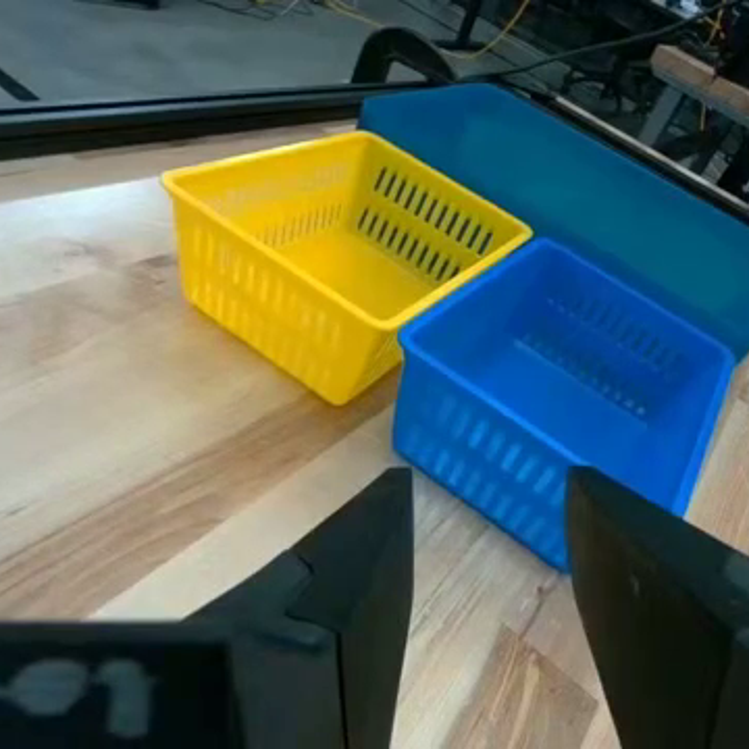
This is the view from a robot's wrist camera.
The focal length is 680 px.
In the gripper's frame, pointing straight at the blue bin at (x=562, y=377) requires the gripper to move down.
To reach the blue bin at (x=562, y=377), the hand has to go right.
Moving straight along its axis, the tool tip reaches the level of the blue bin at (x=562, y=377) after 24.0 centimeters.
